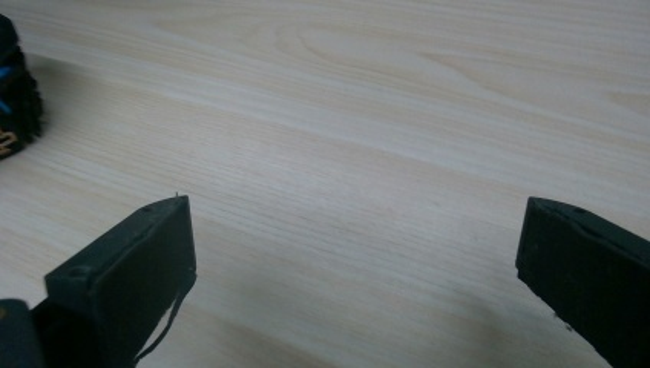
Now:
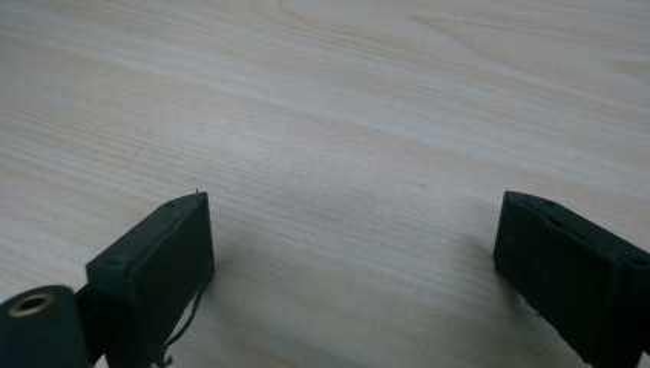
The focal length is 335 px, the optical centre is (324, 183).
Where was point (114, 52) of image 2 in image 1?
[159, 85]
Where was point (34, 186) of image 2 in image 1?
[91, 200]
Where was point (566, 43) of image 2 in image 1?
[565, 77]
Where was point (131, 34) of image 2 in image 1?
[173, 69]
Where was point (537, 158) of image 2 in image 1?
[540, 180]
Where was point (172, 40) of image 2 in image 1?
[210, 75]
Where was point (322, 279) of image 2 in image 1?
[347, 286]
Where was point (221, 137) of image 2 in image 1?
[254, 159]
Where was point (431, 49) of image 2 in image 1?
[441, 83]
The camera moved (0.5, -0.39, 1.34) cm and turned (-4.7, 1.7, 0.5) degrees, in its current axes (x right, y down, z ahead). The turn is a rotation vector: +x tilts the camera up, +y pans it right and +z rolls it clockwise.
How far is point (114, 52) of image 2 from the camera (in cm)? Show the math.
In image 1: (159, 85)
Lens distortion: small
Without the rotation = (159, 85) rotated by (4.7, -1.7, -0.5) degrees = (141, 54)
Shift in x = 141 - 114 = 27 px
Pixels from centre = 141 - 324 = -183 px
Depth = (focal length · move right - pixels from centre · move ahead) / shift = (335 · 0.5 - (-183) · 1.34) / 27 = (167.5 - (-245.22)) / 27 = 412.72 / 27 = 15.3 cm
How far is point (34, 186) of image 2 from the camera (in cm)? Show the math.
In image 1: (91, 200)
Lens distortion: small
Without the rotation = (91, 200) rotated by (4.7, -1.7, -0.5) degrees = (76, 175)
Shift in x = 76 - 34 = 42 px
Pixels from centre = 76 - 324 = -248 px
Depth = (focal length · move right - pixels from centre · move ahead) / shift = (335 · 0.5 - (-248) · 1.34) / 42 = (167.5 - (-332.32)) / 42 = 499.82 / 42 = 11.9 cm
